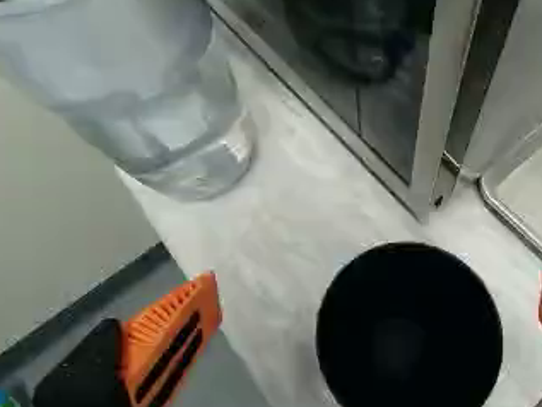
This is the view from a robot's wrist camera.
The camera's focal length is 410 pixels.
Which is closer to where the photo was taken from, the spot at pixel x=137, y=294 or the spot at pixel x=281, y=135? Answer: The spot at pixel x=281, y=135.
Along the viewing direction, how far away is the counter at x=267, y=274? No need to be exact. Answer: About 39cm.
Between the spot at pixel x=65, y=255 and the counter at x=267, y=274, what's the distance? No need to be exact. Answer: About 90cm.
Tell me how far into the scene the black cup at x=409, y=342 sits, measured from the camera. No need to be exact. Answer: About 33cm.
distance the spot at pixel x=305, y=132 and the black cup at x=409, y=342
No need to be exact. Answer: About 24cm.
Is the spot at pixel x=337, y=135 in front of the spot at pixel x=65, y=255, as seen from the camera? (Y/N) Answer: Y.
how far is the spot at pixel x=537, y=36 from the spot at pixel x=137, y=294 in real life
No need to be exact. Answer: About 134cm.
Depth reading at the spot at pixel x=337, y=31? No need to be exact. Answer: About 26cm.
